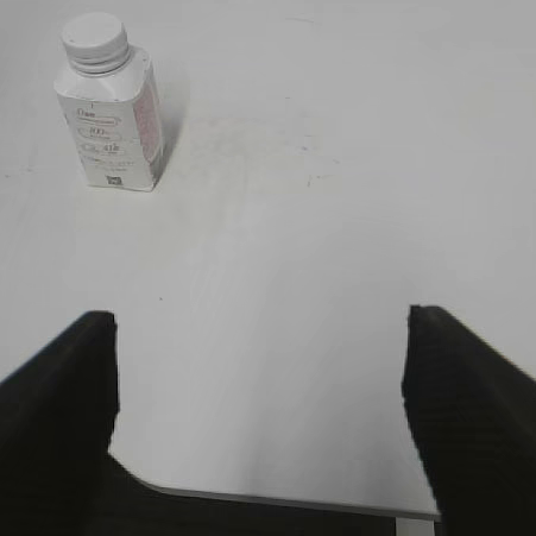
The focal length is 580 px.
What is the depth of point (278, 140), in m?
0.475
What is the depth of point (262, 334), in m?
0.370
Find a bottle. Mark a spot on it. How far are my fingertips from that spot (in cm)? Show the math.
Where the fingertips would meet: at (263, 351), depth ≈ 12.1 cm
Bottle: at (112, 126), depth ≈ 39.1 cm
Ahead = object depth - fingertip depth = 39.1 - 12.1 = 27.0 cm
Right of the fingertips ≈ -10.3 cm
Down from the fingertips ≈ -9.4 cm
Straight-line distance = √(ahead² + right² + down²) = √(27.0² + (-10.3)² + (-9.4)²) = 30.4 cm
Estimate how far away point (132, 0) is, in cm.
59.4
